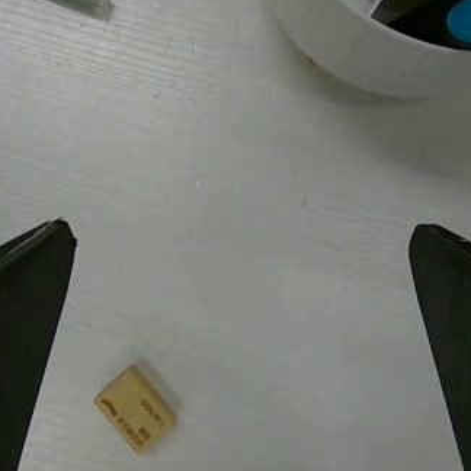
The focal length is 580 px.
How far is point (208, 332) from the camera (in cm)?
27.4
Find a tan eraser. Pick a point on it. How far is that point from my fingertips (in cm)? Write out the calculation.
Where the fingertips would meet: pixel (238, 236), depth ≈ 14.9 cm
Tan eraser: pixel (131, 404), depth ≈ 25.6 cm
Ahead = object depth − fingertip depth = 25.6 − 14.9 = 10.7 cm
Right of the fingertips ≈ -4.8 cm
Down from the fingertips ≈ 9.1 cm
Straight-line distance = √(ahead² + right² + down²) = √(10.7² + (-4.8)² + 9.1²) = 14.8 cm
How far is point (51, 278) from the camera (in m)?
0.137
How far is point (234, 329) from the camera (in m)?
0.275
